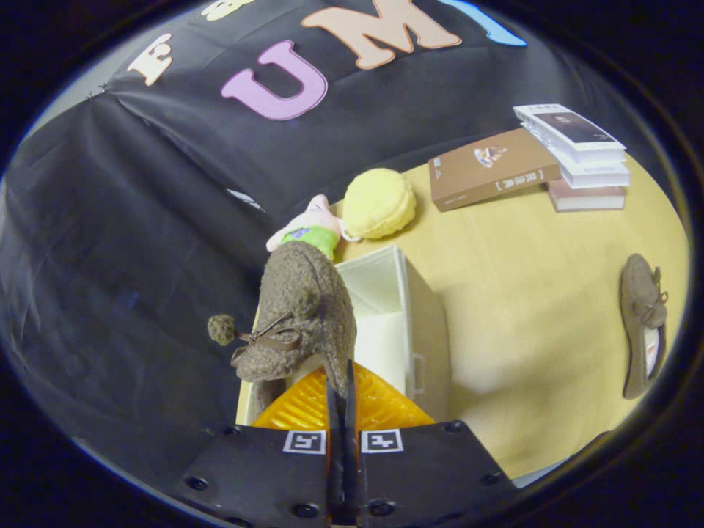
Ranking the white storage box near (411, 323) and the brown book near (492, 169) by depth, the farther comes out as the brown book.
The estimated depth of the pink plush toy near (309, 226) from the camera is 539 mm.
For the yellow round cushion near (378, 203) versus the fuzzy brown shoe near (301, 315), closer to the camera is the fuzzy brown shoe.
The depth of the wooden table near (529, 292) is 288 mm.
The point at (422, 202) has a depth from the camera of 522 mm.
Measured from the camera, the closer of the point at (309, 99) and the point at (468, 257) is the point at (468, 257).
